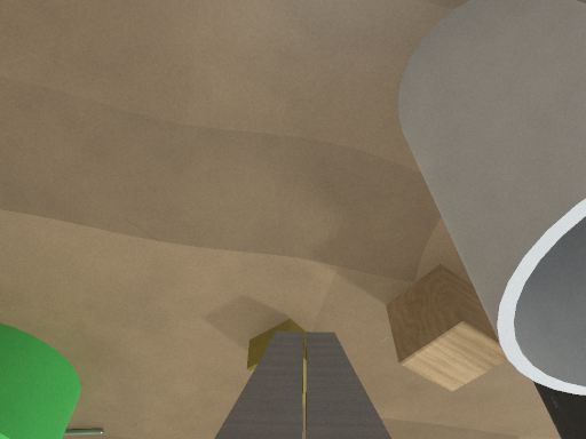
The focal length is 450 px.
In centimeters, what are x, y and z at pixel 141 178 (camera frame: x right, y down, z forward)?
(-6.0, -1.6, 17.5)

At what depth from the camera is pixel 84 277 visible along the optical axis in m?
0.207

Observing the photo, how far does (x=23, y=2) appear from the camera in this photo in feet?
0.450

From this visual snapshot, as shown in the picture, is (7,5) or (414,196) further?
(414,196)

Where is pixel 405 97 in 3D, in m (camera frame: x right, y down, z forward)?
(0.037, -0.040, 0.146)

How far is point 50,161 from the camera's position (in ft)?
0.559

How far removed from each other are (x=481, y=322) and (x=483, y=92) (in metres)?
0.117

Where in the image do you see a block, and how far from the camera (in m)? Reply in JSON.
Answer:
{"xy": [443, 330], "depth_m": 0.181}

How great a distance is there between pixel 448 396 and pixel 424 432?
0.043m

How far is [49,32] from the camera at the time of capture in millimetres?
142

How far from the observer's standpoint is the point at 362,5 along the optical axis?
0.138 metres

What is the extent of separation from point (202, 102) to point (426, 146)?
0.079 metres

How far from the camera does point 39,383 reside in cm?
22.3

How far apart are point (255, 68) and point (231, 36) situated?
0.013 meters

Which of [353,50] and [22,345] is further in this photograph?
[22,345]

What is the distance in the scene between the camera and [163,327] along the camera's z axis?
0.228m

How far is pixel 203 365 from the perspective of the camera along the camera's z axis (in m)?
0.248
